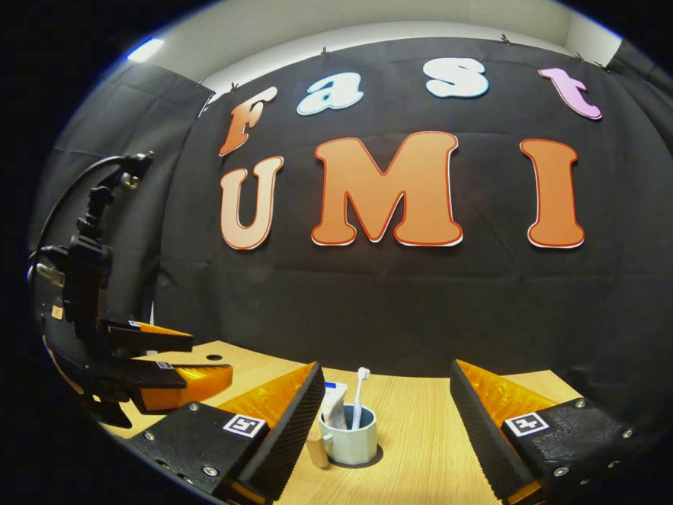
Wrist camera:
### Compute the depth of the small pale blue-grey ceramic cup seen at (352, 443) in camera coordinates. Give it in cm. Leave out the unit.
22.3

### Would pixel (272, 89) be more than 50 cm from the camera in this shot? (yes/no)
Yes.

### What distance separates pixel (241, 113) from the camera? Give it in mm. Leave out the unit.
785

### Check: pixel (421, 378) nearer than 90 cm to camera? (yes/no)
Yes.

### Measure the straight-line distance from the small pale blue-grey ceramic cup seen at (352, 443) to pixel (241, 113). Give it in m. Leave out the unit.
1.144

